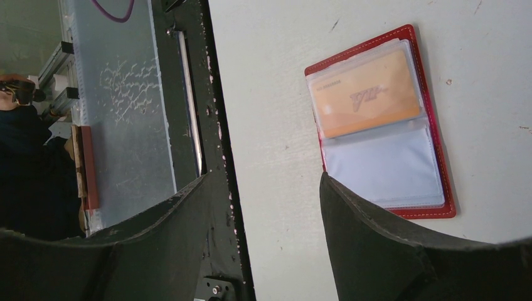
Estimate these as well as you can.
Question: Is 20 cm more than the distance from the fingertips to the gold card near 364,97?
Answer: Yep.

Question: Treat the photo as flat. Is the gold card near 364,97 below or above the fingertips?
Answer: The gold card near 364,97 appears above the fingertips in the photo.

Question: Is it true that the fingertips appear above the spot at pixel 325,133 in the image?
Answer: Nope.

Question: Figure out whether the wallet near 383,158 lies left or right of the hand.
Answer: Pretty sure it's right.

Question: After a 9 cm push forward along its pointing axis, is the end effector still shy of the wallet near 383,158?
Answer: Nope.

